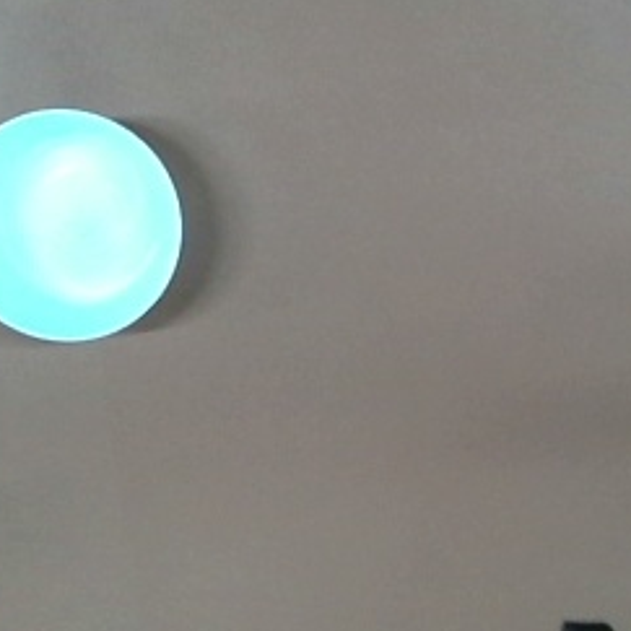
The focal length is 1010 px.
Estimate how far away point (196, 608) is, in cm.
59.0
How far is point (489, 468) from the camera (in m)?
0.580
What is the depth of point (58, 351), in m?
0.567
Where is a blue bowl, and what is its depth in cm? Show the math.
Location: (63, 227)
Edges: (64, 110), (64, 341)
Apparent span = 341 - 110 = 231 px
Real span ~ 12.3 cm
Distance from the camera = focal length * real span / apparent span = 1010 * 12.3 / 231 = 53.8 cm
